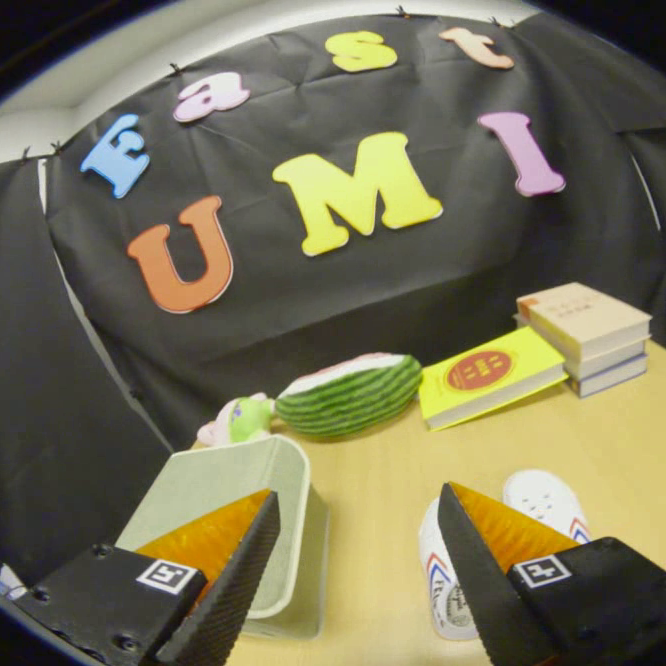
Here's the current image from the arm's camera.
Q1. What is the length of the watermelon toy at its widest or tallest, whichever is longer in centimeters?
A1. 29.2

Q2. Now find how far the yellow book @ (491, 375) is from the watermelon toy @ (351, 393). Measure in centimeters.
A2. 26.0

